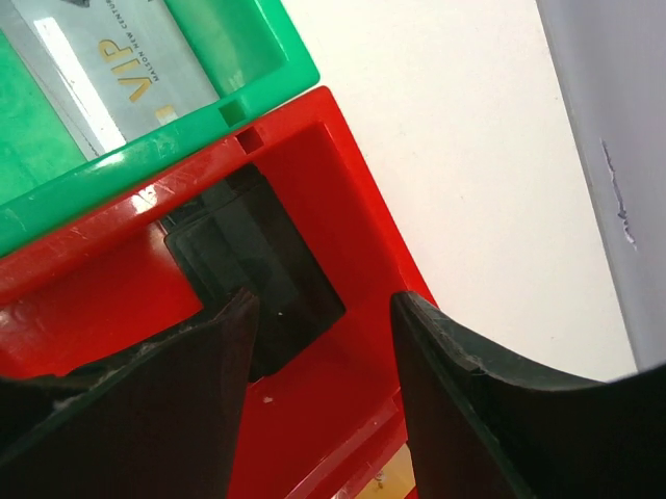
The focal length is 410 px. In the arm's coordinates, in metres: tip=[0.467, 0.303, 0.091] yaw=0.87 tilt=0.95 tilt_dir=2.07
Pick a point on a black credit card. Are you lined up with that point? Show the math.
Black credit card: pixel (259, 271)
Going straight down, the gripper lands at: (266, 281)
Gap right in the image ≈ -0.005 m
Gap up in the image ≈ 0.005 m
Image right, in the arm's axes = (cos(yaw), sin(yaw)) = (cos(0.87), sin(0.87)) = (0.645, 0.764)
Image up, in the arm's axes = (-sin(yaw), cos(yaw)) = (-0.764, 0.645)
Move = gap right * image right + gap up * image up = -0.005 * (0.645, 0.764) + 0.005 * (-0.764, 0.645) = (-0.007, -0.001) m
Target = tip + move = (0.467, 0.303) + (-0.007, -0.001) = (0.460, 0.302) m
Distance to move = sqrt((-0.007)^2 + (-0.001)^2) = 0.007 m
Lined up (within 0.02 m)? 0.007 < 0.02, so yes
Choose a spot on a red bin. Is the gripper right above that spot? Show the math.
Red bin: pixel (365, 218)
Going straight down, the gripper lands at: (266, 281)
Gap right in the image ≈ 0.014 m
Gap up in the image ≈ 0.029 m
Image right, in the arm's axes = (cos(yaw), sin(yaw)) = (cos(0.87), sin(0.87)) = (0.645, 0.764)
Image up, in the arm's axes = (-sin(yaw), cos(yaw)) = (-0.764, 0.645)
Move = gap right * image right + gap up * image up = 0.014 * (0.645, 0.764) + 0.029 * (-0.764, 0.645) = (-0.013, 0.029) m
Target = tip + move = (0.467, 0.303) + (-0.013, 0.029) = (0.454, 0.332) m
Distance to move = sqrt((-0.013)^2 + 0.029^2) = 0.032 m
Lined up (within 0.02 m)? 0.032 >= 0.02, so no
